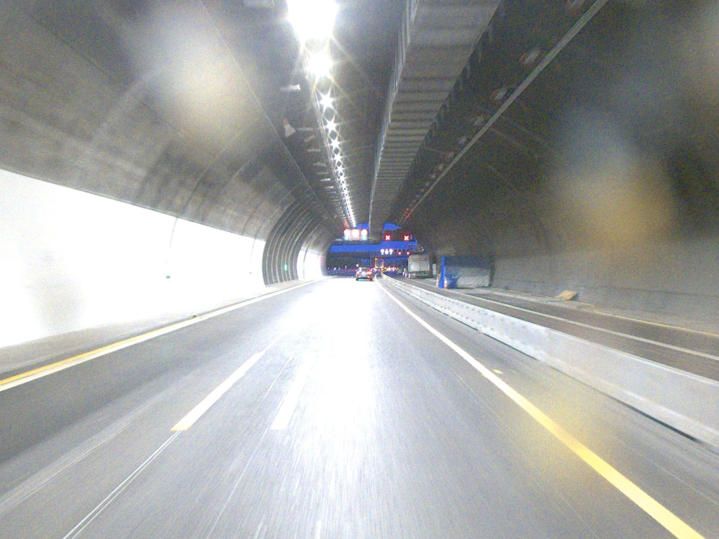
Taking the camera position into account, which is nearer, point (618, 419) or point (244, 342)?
point (618, 419)

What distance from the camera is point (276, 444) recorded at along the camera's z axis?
661 centimetres

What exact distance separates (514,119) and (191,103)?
15.0 meters

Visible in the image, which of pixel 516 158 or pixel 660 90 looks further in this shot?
pixel 516 158

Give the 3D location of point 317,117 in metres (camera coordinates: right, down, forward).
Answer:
(-1.68, -5.82, 30.83)

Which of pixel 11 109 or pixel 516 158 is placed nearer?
pixel 11 109

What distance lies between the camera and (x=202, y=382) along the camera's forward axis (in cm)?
1019

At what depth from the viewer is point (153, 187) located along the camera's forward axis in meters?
22.1

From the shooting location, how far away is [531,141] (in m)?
32.0

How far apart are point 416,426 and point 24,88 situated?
29.3ft

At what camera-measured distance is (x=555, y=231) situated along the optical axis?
3932 cm

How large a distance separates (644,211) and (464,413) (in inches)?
839

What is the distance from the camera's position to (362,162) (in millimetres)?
49397

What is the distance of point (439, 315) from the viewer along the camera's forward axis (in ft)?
81.4

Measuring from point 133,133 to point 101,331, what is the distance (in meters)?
4.63

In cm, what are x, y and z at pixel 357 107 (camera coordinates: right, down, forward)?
(-10, -654, 3257)

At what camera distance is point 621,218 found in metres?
29.3

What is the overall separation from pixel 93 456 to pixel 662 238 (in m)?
23.5

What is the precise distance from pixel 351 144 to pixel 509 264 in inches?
669

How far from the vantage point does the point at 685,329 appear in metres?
19.6

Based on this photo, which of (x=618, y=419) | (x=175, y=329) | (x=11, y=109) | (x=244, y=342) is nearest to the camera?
(x=618, y=419)

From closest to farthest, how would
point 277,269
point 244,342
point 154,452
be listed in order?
point 154,452, point 244,342, point 277,269

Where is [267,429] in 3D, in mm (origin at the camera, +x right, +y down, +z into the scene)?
(-874, 1452, 7298)
